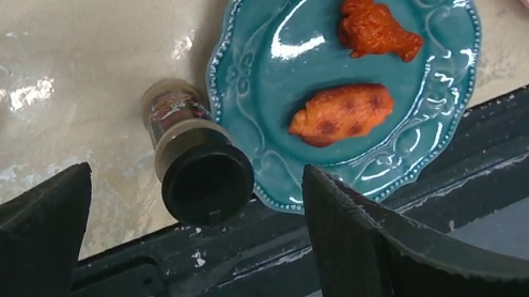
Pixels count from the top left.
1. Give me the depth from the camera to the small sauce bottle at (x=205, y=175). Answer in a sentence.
From the viewpoint of this photo, the small sauce bottle at (x=205, y=175) is 17.5 cm away.
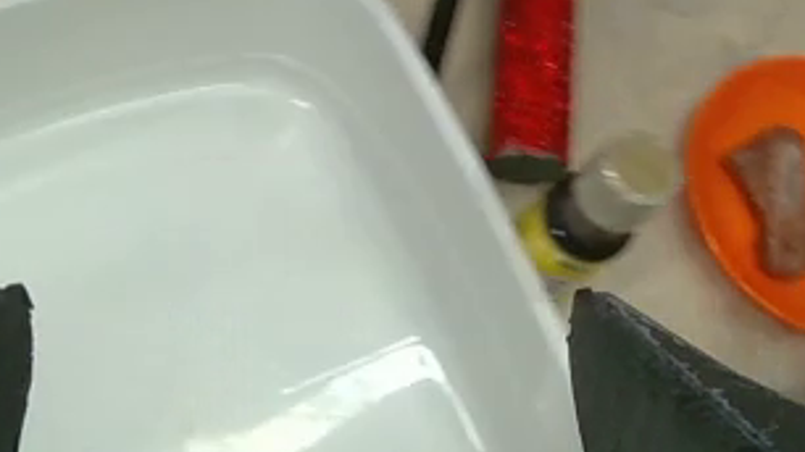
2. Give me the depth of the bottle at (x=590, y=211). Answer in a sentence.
From the viewpoint of this photo, the bottle at (x=590, y=211) is 35.7 cm away.
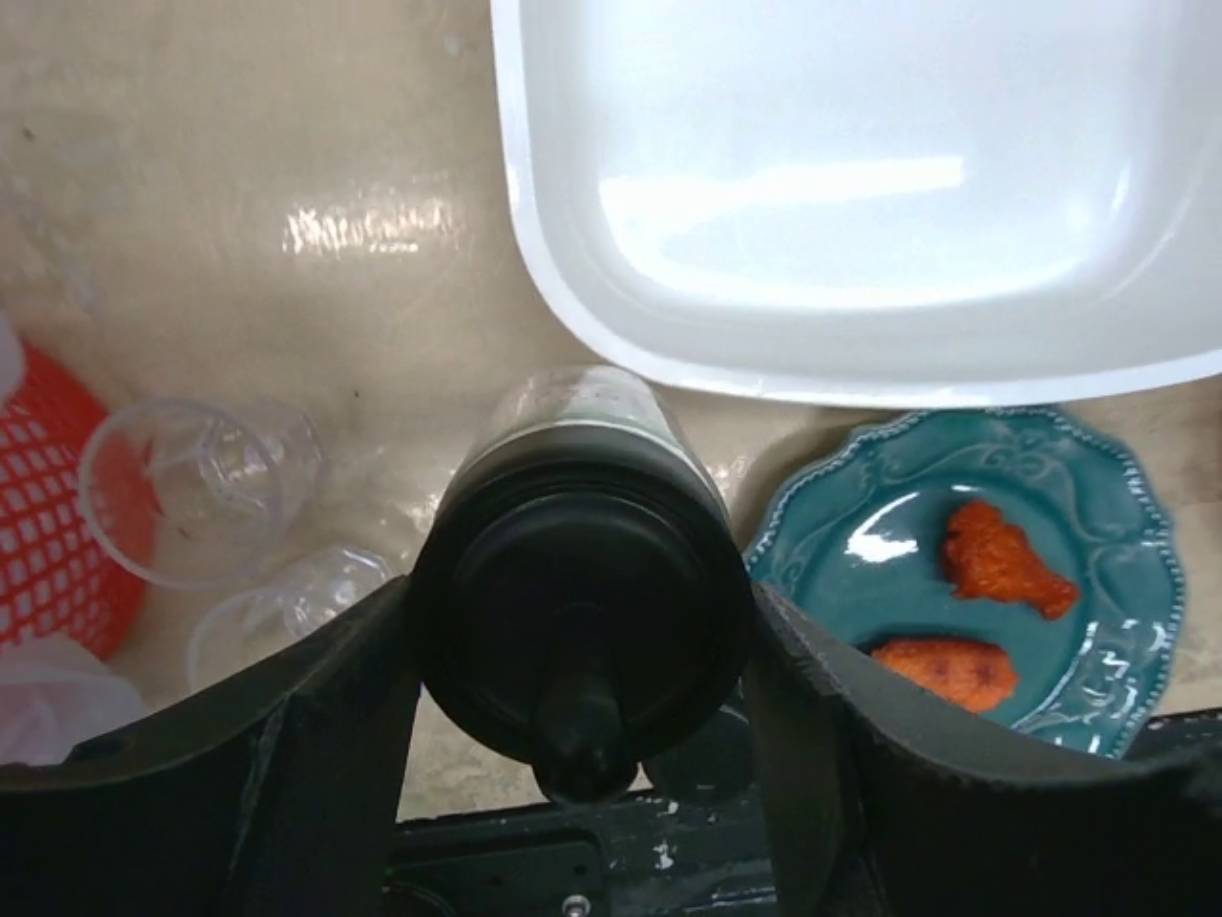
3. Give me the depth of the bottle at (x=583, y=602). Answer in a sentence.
From the viewpoint of this photo, the bottle at (x=583, y=602) is 12.7 cm away.
